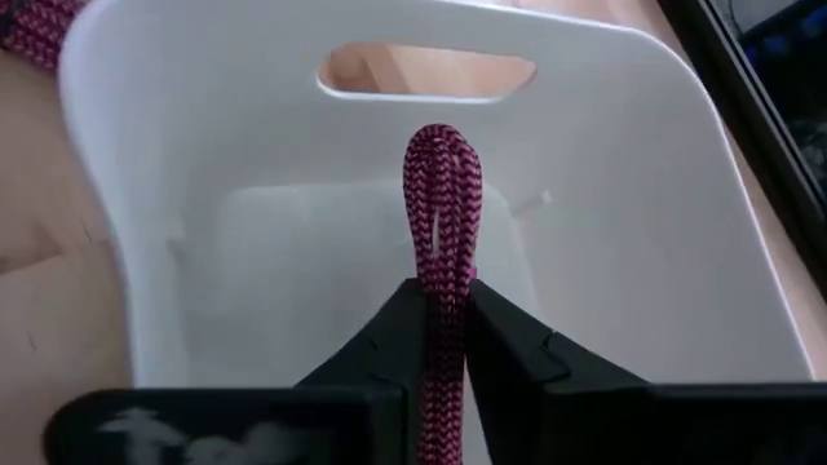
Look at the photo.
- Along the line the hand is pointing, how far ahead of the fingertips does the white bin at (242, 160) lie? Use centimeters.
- about 2 cm
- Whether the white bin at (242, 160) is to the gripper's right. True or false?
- false
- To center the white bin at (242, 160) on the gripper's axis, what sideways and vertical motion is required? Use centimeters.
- left: 6 cm, then up: 3 cm
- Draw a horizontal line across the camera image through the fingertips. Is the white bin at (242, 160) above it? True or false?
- true
